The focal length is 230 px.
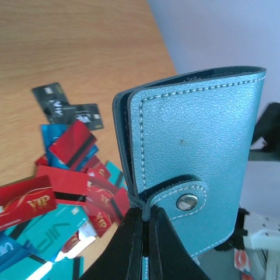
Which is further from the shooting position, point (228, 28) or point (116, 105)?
point (228, 28)

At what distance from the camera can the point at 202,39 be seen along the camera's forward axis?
682 mm

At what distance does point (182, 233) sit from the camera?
4.50 inches

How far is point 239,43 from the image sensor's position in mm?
633

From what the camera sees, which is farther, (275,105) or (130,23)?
(130,23)

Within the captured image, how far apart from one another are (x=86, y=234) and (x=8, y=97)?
0.249 meters

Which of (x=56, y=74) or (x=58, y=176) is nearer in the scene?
(x=58, y=176)

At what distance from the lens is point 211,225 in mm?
122

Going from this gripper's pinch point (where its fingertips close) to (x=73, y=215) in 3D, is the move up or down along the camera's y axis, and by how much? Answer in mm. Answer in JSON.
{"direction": "down", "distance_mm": 88}

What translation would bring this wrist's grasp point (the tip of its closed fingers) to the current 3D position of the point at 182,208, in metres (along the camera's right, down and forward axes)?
(0.017, -0.001, 0.010)

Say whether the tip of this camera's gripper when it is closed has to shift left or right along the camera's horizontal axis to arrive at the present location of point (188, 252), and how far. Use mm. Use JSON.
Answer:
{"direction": "right", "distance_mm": 24}

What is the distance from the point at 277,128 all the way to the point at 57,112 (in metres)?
0.331

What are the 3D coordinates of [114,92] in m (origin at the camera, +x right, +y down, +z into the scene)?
(-0.055, -0.105, 0.510)

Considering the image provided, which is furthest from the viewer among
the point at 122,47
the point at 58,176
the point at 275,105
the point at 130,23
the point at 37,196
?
the point at 130,23

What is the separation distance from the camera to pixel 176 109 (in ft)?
0.283

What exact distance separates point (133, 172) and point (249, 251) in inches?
35.13

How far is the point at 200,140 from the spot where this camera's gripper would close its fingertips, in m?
0.041

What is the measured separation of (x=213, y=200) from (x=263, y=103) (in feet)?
2.109

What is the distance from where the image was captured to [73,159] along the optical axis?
392 millimetres

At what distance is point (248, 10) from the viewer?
0.593 meters

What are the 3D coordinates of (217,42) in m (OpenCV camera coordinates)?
(0.229, -0.286, 0.663)

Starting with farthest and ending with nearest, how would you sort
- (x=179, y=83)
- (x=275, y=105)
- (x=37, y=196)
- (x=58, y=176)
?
(x=58, y=176)
(x=37, y=196)
(x=275, y=105)
(x=179, y=83)

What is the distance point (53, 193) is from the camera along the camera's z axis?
1.155 ft

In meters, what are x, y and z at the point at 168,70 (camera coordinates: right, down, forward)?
(0.086, -0.211, 0.693)

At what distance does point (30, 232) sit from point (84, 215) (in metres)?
0.087

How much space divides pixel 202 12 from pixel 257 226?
59.0 cm

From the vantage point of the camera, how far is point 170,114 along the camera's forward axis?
0.283ft
